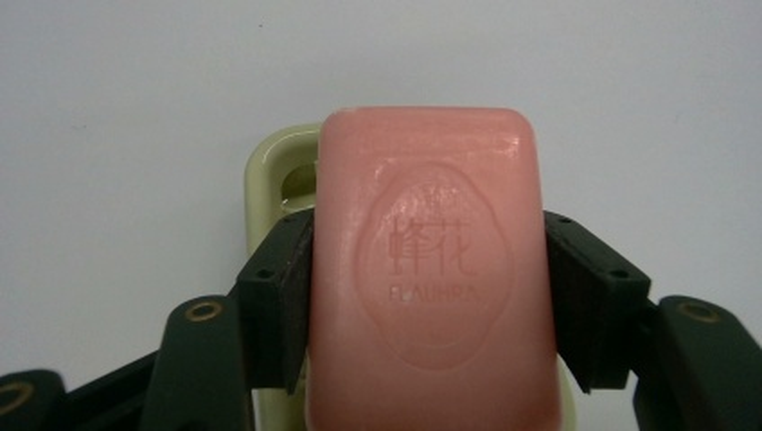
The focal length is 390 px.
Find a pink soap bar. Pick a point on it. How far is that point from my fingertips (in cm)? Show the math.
Where the fingertips would meet: at (414, 241), depth ≈ 11.4 cm
Pink soap bar: at (432, 343), depth ≈ 7.4 cm
Ahead = object depth - fingertip depth = 7.4 - 11.4 = -4.0 cm
Right of the fingertips ≈ 0.0 cm
Down from the fingertips ≈ 1.7 cm
Distance = √(ahead² + right² + down²) = √((-4.0)² + 0.0² + 1.7²) = 4.3 cm
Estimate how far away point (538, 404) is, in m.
0.07
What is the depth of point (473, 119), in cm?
8.5
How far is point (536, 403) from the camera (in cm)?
7.4
